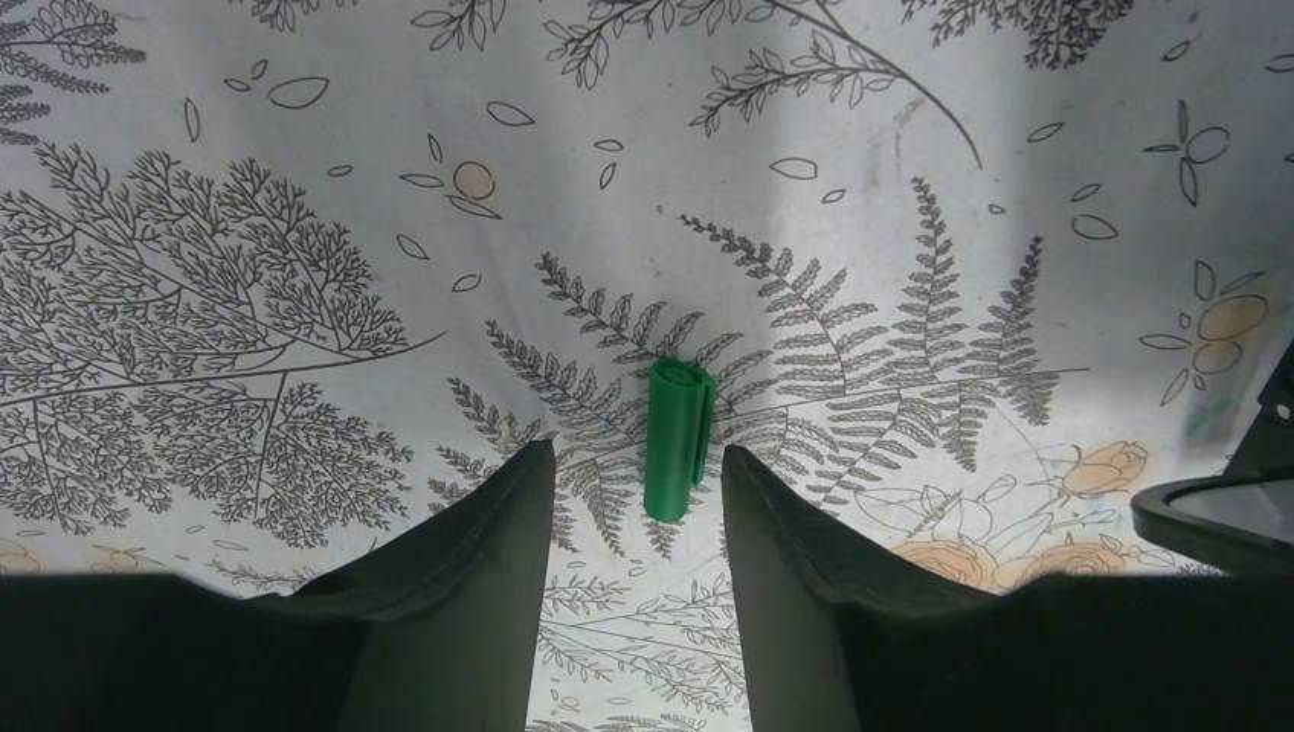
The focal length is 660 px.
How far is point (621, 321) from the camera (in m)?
0.137
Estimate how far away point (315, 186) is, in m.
0.121
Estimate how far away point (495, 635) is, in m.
0.086
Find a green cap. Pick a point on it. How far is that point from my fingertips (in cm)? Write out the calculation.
Where the fingertips would meet: pixel (640, 455), depth ≈ 14.9 cm
Green cap: pixel (679, 438), depth ≈ 14.5 cm
Forward = object depth - fingertip depth = 14.5 - 14.9 = -0.4 cm
Right of the fingertips ≈ 0.9 cm
Down from the fingertips ≈ -0.4 cm
Straight-line distance = √(forward² + right² + down²) = √((-0.4)² + 0.9² + (-0.4)²) = 1.1 cm
